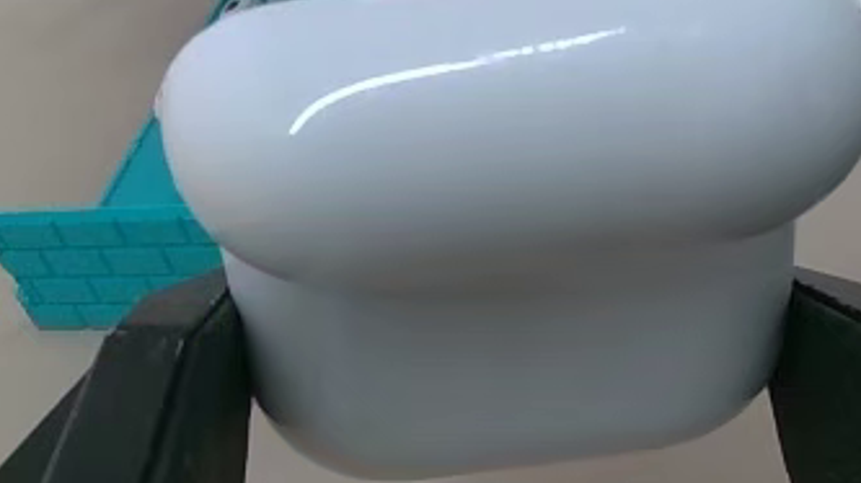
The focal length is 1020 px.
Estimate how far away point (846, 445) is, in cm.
8.1
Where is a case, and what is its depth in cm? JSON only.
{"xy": [515, 231], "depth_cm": 7.0}
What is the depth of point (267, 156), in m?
0.07
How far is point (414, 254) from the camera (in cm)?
7.1
